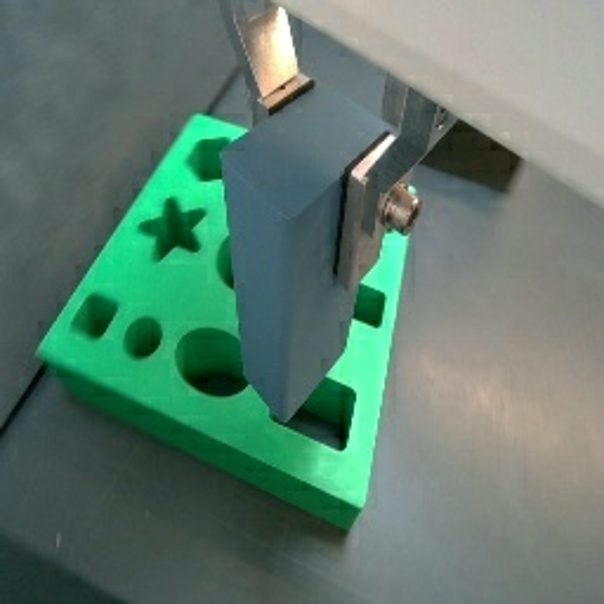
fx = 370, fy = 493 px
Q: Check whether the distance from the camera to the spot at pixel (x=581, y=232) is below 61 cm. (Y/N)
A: Y
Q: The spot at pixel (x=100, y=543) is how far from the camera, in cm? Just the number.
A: 24.1
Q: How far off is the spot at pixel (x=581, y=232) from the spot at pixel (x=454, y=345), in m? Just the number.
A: 0.208
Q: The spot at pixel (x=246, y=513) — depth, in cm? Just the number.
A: 25.6
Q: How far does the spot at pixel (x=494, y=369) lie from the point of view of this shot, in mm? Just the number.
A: 318
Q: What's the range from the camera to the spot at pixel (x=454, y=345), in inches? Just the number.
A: 12.9
